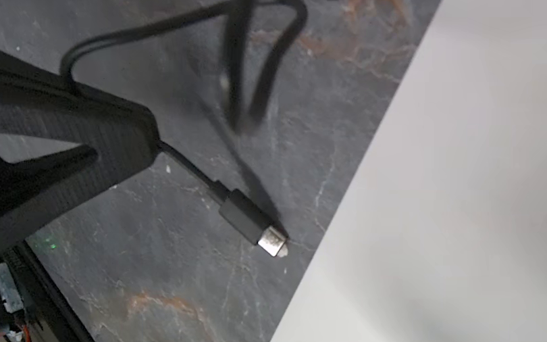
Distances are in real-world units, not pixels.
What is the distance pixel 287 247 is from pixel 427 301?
0.06 metres

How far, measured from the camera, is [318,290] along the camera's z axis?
0.414 ft

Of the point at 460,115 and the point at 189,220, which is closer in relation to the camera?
the point at 460,115

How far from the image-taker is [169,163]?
20.0 cm

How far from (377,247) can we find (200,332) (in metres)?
0.13

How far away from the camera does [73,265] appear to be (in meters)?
0.32

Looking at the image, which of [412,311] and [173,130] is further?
[173,130]

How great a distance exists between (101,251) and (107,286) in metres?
0.02

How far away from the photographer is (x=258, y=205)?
160mm

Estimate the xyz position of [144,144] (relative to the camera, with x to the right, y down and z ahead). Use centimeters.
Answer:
(-3.6, -0.6, 15.3)

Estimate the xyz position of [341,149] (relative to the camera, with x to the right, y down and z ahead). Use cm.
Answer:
(1.9, -0.5, 12.6)

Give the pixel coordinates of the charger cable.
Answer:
(240,48)

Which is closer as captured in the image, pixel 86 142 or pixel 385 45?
pixel 385 45

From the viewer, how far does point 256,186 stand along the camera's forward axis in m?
0.16

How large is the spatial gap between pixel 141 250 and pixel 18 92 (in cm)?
11.0

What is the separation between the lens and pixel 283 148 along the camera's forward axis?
145mm

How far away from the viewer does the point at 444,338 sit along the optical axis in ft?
0.31

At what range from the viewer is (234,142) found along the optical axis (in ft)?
0.53
